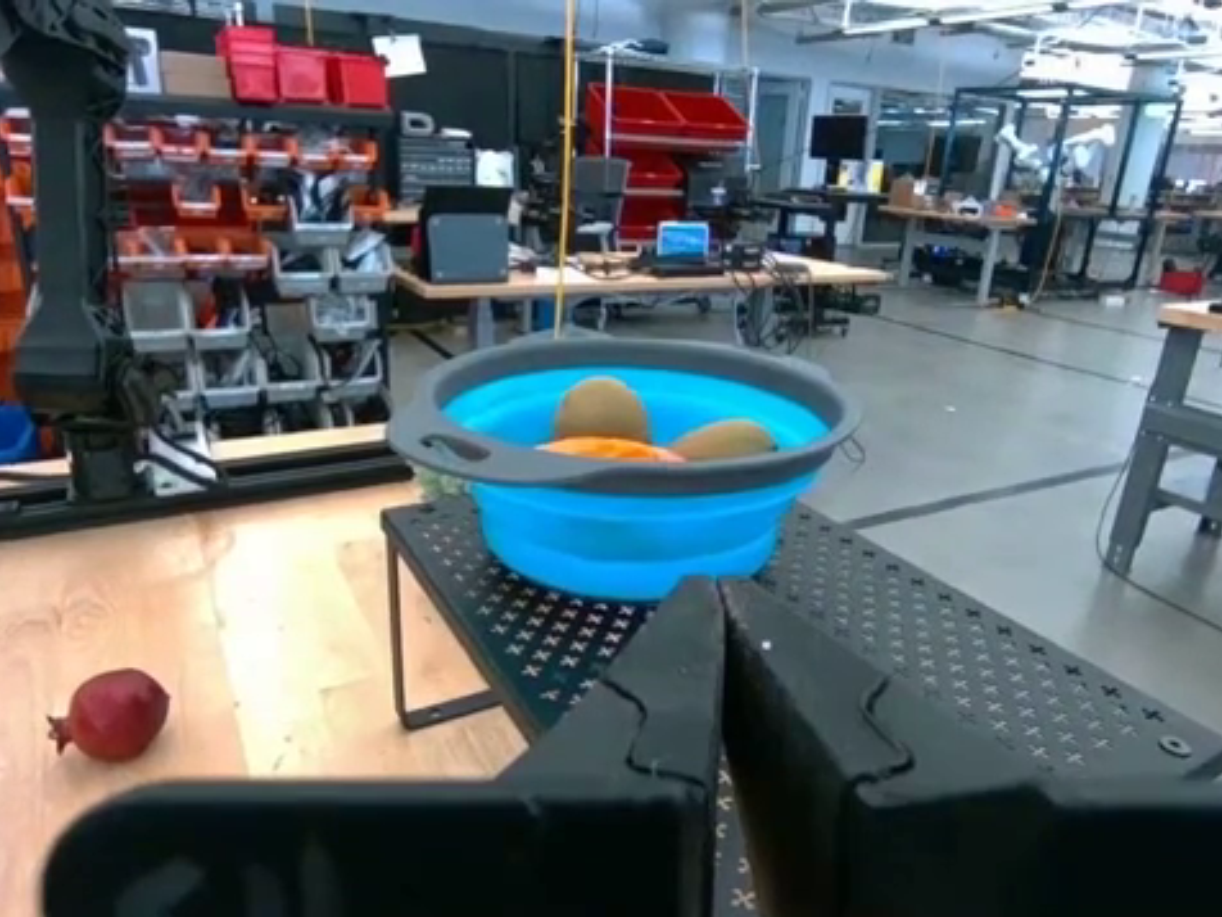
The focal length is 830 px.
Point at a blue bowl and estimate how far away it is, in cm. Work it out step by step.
Pixel: (607, 527)
Edge pixels: (418, 461), (813, 478)
Apparent size = √((813 − 418)² + (478 − 461)²) = 395 px
Actual size ≈ 15.5 cm
Distance = focal length × actual size / apparent size = 830 × 15.5 / 395 = 32.6 cm
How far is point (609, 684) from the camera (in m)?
0.07
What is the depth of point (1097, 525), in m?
2.96
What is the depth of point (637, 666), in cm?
7.7
